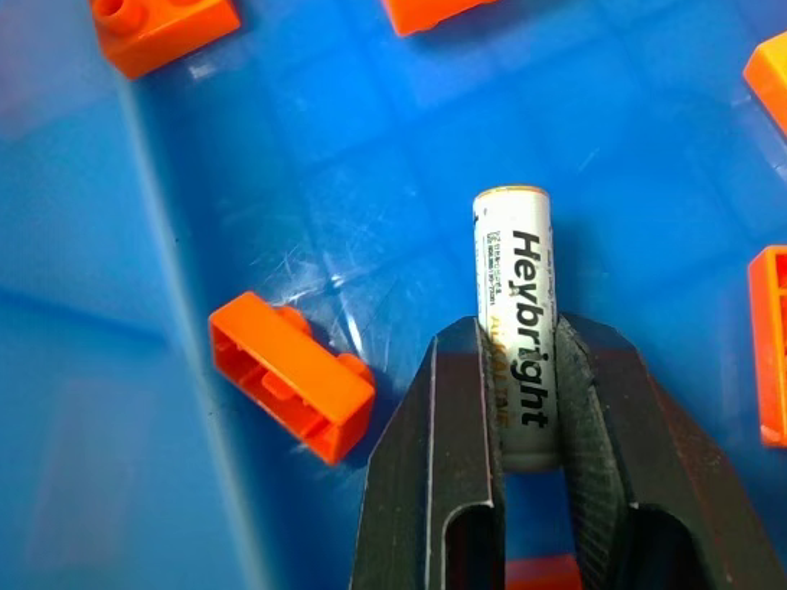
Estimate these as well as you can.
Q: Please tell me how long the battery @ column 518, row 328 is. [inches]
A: approx. 1.8 in
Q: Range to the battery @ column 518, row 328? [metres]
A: approx. 0.093 m
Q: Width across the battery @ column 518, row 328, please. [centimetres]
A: approx. 1.2 cm
